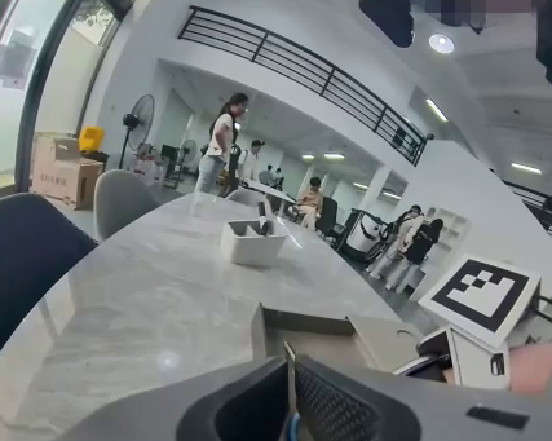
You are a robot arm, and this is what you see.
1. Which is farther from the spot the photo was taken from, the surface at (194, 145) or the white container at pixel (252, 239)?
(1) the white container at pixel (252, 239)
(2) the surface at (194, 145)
2
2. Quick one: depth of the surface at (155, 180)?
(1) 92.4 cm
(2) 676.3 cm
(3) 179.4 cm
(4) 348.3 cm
4
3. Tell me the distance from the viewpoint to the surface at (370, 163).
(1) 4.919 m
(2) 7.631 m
1
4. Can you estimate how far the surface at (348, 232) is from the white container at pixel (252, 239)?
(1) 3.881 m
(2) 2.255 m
1
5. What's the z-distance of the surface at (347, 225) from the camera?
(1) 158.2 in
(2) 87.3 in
1
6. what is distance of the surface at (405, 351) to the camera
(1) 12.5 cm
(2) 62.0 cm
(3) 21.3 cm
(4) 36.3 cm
3
